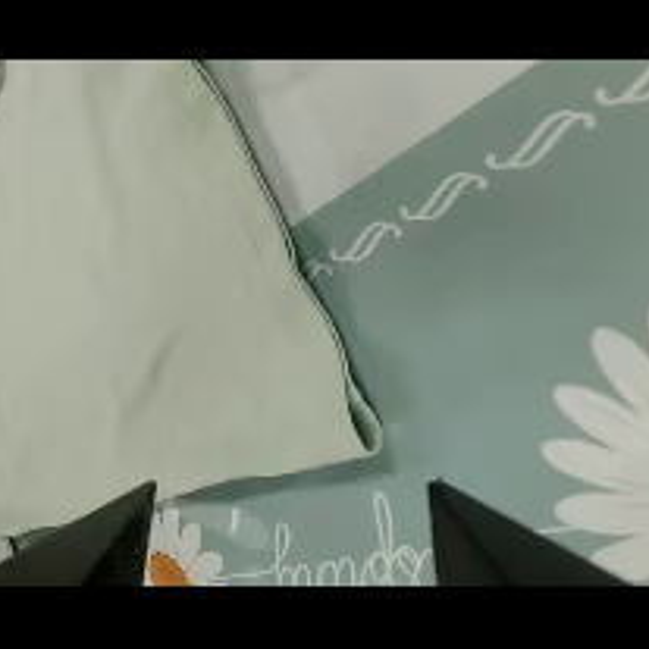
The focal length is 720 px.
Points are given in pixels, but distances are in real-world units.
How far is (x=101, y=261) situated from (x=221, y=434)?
0.380ft

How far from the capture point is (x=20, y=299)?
0.445 m

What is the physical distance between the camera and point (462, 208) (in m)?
0.245

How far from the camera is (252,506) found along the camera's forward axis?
1.161 feet

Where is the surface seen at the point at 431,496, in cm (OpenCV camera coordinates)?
(2.9, 4.7, 19.3)

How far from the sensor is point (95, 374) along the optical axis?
0.416 m

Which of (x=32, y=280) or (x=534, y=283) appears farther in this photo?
(x=32, y=280)

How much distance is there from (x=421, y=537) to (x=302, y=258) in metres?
0.123

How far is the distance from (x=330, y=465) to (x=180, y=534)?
0.136 m

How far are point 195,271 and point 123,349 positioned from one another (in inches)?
3.23

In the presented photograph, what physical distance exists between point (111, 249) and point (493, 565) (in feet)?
0.937

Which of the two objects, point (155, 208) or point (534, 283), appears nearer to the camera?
point (534, 283)

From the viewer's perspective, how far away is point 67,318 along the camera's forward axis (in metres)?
0.420

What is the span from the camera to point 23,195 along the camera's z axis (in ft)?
1.350

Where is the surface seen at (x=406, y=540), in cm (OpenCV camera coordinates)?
(3.4, 8.9, 29.4)

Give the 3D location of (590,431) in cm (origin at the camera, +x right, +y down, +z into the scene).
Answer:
(8.5, 3.4, 23.2)

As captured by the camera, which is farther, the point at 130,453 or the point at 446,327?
the point at 130,453

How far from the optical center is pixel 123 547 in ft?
0.529

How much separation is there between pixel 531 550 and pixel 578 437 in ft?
0.317

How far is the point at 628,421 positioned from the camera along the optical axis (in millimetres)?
224

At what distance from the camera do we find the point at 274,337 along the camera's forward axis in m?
0.318
